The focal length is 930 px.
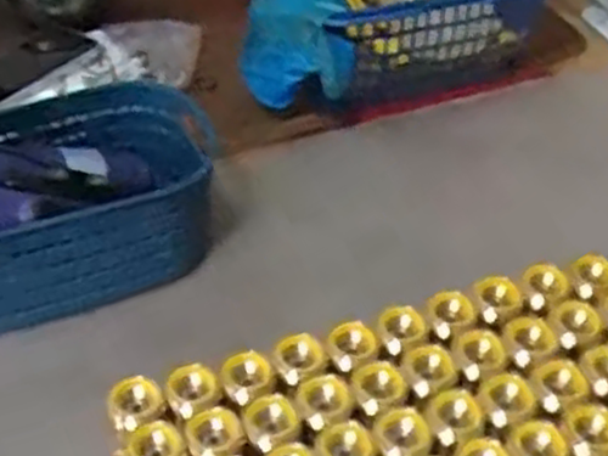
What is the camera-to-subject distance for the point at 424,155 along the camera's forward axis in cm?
80.0

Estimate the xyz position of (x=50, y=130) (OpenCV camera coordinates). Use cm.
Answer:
(-18.8, -7.2, 67.3)

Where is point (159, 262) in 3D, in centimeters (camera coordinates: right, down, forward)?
(-9.9, 2.3, 62.9)

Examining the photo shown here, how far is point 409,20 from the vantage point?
73.9cm

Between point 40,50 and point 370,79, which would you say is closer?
point 370,79

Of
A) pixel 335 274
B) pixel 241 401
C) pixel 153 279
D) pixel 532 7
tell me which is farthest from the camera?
pixel 532 7

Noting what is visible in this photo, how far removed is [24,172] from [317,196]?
268 mm

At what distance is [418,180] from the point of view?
2.629 feet

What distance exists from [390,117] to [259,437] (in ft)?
1.25

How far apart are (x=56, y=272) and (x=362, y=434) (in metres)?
0.23

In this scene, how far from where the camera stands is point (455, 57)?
79.0 centimetres

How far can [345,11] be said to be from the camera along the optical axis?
72.2cm

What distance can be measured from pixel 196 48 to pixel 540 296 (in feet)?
1.28

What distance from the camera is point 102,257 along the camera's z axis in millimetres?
605

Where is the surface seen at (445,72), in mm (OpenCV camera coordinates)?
(119, -131, 794)

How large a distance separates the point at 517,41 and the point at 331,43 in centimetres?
17.8

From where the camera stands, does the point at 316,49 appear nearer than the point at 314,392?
No

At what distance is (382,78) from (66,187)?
0.979 feet

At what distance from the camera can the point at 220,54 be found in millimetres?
883

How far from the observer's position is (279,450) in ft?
1.58

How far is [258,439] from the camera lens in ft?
1.59

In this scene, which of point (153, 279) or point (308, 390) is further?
point (153, 279)

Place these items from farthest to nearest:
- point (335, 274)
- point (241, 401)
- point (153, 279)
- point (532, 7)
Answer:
point (532, 7) → point (335, 274) → point (153, 279) → point (241, 401)
